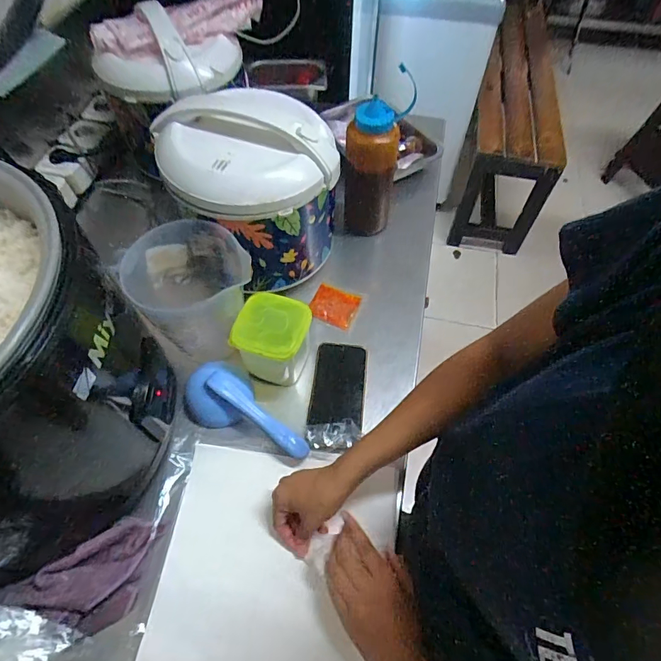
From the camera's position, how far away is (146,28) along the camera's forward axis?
2.163ft

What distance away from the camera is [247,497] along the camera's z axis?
0.570 m

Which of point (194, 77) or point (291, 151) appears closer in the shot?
point (291, 151)

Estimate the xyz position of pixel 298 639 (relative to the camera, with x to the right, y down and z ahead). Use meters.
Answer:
(-0.036, 0.352, 0.490)

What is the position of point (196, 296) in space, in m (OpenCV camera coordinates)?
(-0.212, -0.054, 0.681)

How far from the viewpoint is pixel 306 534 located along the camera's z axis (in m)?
0.520

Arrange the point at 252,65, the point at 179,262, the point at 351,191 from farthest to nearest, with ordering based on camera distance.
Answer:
the point at 252,65
the point at 351,191
the point at 179,262

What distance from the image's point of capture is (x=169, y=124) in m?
0.578

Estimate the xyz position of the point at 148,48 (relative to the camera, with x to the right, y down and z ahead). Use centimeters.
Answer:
(-28.0, -43.2, 66.0)

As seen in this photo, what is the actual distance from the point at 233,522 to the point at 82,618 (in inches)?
7.13

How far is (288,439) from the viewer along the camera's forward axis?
1.855 feet

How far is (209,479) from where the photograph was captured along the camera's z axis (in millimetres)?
574

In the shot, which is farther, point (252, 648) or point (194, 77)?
point (194, 77)

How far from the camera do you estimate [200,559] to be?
1.757ft

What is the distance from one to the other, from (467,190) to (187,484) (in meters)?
1.489

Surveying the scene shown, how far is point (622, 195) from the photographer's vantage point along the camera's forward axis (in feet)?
5.835

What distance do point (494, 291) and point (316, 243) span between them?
1336mm

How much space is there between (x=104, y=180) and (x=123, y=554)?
65.3 cm

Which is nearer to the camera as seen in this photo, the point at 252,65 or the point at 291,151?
the point at 291,151

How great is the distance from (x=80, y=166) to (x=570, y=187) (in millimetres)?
1652

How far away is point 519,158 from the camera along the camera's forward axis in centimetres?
155.2

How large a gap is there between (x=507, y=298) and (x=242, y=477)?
5.049 feet

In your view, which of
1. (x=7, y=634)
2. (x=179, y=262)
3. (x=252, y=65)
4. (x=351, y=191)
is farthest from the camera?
(x=252, y=65)
